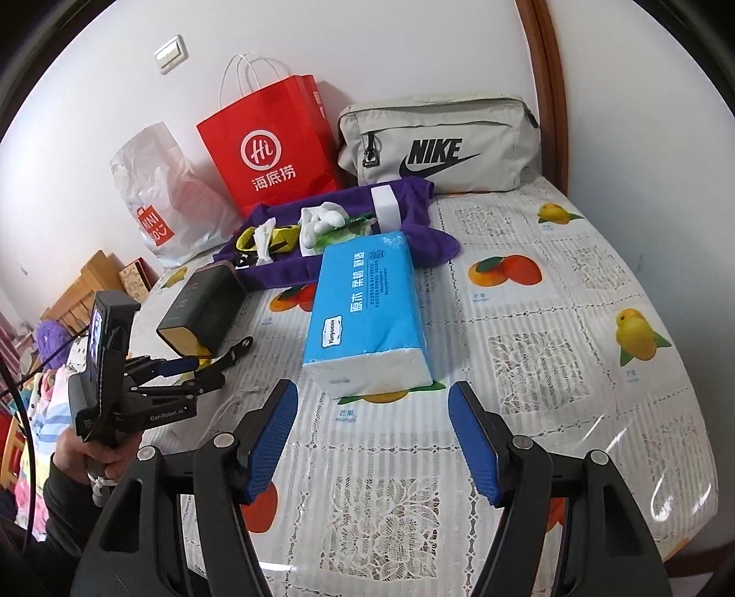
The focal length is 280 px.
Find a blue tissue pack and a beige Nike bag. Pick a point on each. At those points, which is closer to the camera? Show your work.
Blue tissue pack: pixel (366, 343), depth ≈ 19.5 cm
Beige Nike bag: pixel (476, 142), depth ≈ 37.8 cm
Compare the depths: 19.5 < 37.8
Closer to the camera: blue tissue pack
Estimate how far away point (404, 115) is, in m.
0.389
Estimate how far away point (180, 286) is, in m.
0.485
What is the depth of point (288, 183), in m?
0.497
